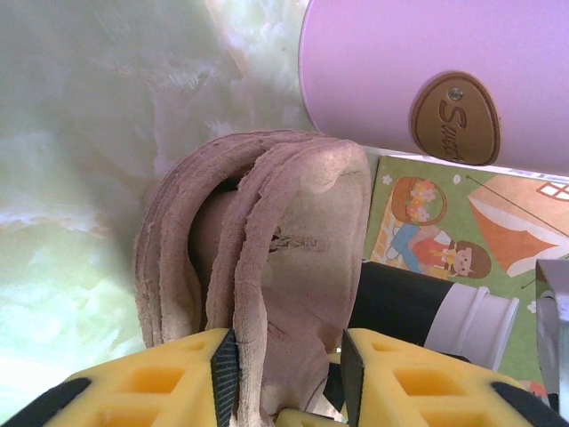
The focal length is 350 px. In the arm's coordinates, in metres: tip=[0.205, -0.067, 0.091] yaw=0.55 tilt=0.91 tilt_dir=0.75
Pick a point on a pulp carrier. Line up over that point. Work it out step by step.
Pulp carrier: at (293, 258)
Spot straight below the gripper: (133, 240)
Gap right in the picture ≈ 0.060 m
Gap up in the picture ≈ -0.019 m
Picture right, in the arm's axes = (cos(yaw), sin(yaw)) = (cos(0.55), sin(0.55)) = (0.853, 0.523)
Picture up, in the arm's axes = (-sin(yaw), cos(yaw)) = (-0.523, 0.853)
Move = gap right × picture right + gap up × picture up = 0.060 × (0.853, 0.523) + (-0.019) × (-0.523, 0.853) = (0.061, 0.015) m
Target = tip + move = (0.205, -0.067) + (0.061, 0.015) = (0.266, -0.052) m
Length of the move = √(0.061² + 0.015²) = 0.063 m
Lined up to begin with (within 0.02 m)? 0.063 ≥ 0.02, so no
